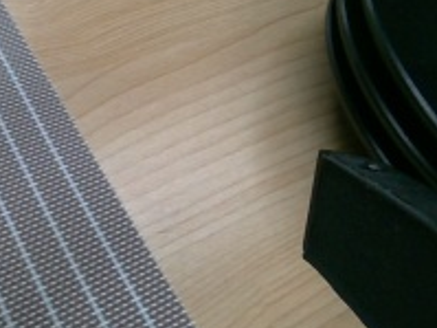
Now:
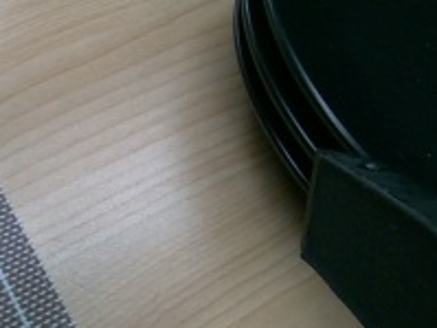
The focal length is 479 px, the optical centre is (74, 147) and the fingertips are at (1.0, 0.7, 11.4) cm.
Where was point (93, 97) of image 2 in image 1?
[187, 102]
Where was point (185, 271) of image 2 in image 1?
[285, 267]
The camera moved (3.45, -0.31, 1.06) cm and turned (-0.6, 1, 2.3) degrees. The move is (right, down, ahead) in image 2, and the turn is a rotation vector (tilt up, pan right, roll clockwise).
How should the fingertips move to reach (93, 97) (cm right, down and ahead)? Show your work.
Same point in image 1: (187, 102)
Lens distortion: small
With the camera's turn undone = (187, 102) rotated by (0.6, -1, -2.3) degrees = (176, 93)
Shift in x = 176 - 93 = 83 px
Pixels from centre = 176 - 74 = 102 px
Depth = (focal length · move right - pixels from centre · move ahead) / shift = (479 · 3.45 - 102 · 1.06) / 83 = (1652.55 - 108.12) / 83 = 1544.43 / 83 = 18.6 cm
Right of the camera = (x - centre x) · depth / focal length = (93 - 74) · 18.6 / 479 = 0.7 cm
Down from the camera = (y - centre y) · depth / focal length = (97 - 147) · 18.6 / 479 = -1.9 cm
Offset = (right, down, depth) - fingertips = (0.7, -1.9, 18.6) - (1.0, 0.7, 11.4) = (-0.3, -2.6, 7.2) cm
Between the fingers? no
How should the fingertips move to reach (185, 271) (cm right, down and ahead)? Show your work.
Same point in image 1: (285, 267)
Lens distortion: small
With the camera's turn undone = (285, 267) rotated by (0.6, -1, -2.3) degrees = (279, 252)
Shift in x = 279 - 185 = 94 px
Pixels from centre = 279 - 74 = 205 px
Depth = (focal length · move right - pixels from centre · move ahead) / shift = (479 · 3.45 - 205 · 1.06) / 94 = (1652.55 - 217.3) / 94 = 1435.25 / 94 = 15.3 cm
Right of the camera = (x - centre x) · depth / focal length = (185 - 74) · 15.3 / 479 = 3.5 cm
Down from the camera = (y - centre y) · depth / focal length = (271 - 147) · 15.3 / 479 = 4.0 cm
Offset = (right, down, depth) - fingertips = (3.5, 4.0, 15.3) - (1.0, 0.7, 11.4) = (2.5, 3.3, 3.9) cm
Between the fingers? no
